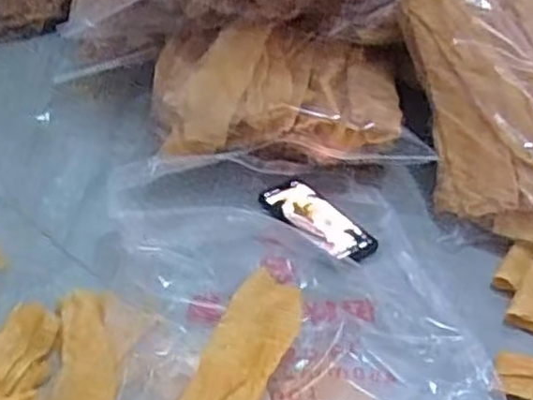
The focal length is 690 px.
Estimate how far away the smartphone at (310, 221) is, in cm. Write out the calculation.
Edges: (271, 188), (373, 254)
Real size across the line of sight ≈ 15.9 cm
Size in pixels = √((373 − 271)² + (254 − 188)²) = 121 px
Depth = focal length × real size / size in pixels = 690 × 15.9 / 121 = 90.7 cm
